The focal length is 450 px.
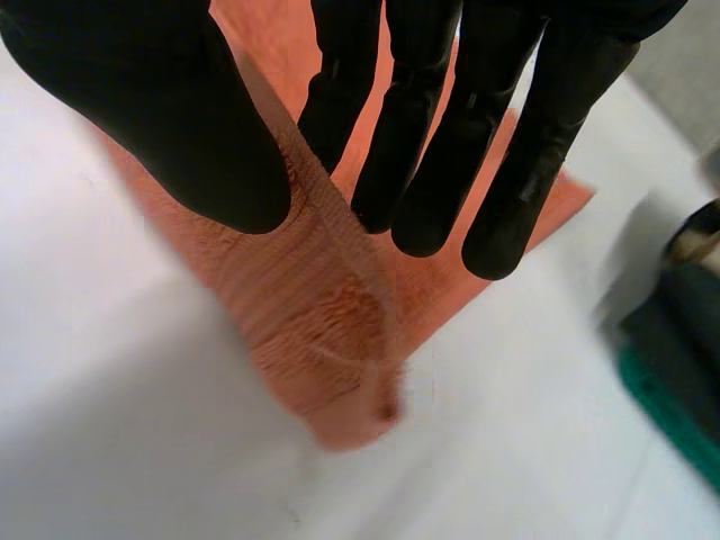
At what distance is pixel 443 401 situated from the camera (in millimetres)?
218

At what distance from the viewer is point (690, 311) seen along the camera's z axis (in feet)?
0.781

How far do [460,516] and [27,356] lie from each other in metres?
0.184

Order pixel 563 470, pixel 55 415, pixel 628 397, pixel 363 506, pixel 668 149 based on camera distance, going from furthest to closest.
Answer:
pixel 668 149 > pixel 628 397 > pixel 563 470 > pixel 363 506 > pixel 55 415

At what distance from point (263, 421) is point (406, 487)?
0.069 m

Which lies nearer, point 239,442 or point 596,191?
point 239,442

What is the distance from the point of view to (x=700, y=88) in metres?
0.534

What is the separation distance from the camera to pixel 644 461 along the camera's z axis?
10.26 inches

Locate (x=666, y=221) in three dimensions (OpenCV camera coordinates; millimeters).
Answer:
(297, -44, 421)

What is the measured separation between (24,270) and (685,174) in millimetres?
617

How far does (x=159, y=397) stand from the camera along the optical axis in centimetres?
16.3

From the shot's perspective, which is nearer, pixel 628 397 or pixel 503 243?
pixel 503 243

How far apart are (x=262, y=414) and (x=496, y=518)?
120 millimetres

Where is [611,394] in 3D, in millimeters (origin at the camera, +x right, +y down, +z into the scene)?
(159, 80, 274)

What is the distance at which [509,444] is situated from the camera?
22.4 cm

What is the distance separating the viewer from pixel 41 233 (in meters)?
0.170

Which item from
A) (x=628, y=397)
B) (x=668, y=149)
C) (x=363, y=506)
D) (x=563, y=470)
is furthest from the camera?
(x=668, y=149)

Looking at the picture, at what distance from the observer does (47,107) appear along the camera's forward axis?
0.640 feet

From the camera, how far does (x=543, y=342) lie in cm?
26.8

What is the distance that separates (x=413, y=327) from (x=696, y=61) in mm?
556

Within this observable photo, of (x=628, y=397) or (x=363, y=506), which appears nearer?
(x=363, y=506)

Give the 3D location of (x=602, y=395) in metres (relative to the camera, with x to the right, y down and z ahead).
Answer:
(0.151, 0.079, 0.270)

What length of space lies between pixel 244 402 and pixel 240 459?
0.070ft
